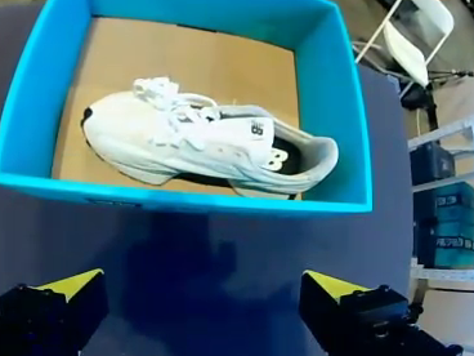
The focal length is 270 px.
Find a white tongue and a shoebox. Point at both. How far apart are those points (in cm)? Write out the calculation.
White tongue: at (254, 133), depth ≈ 25.8 cm
Shoebox: at (240, 36), depth ≈ 41.2 cm
Difference in the image plane ≈ 19.3 cm
Depth difference = 41.2 - 25.8 = 15.4 cm
Straight-line distance = √(difference in the image plane² + depth difference²) = √(19.3² + 15.4²) = 24.7 cm
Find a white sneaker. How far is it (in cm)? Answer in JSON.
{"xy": [156, 133], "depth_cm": 27.1}
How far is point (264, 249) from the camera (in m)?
0.365
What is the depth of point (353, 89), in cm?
28.7
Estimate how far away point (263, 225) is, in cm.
37.1
